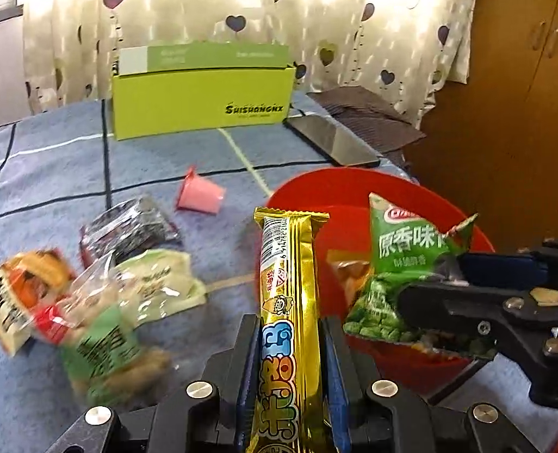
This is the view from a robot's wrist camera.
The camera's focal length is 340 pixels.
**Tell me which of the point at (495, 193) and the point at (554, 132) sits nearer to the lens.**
The point at (554, 132) is nearer.

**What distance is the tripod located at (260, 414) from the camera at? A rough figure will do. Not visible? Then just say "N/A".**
N/A

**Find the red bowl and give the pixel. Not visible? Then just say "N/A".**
(317, 191)

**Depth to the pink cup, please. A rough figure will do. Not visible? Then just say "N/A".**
Roughly 311 mm.

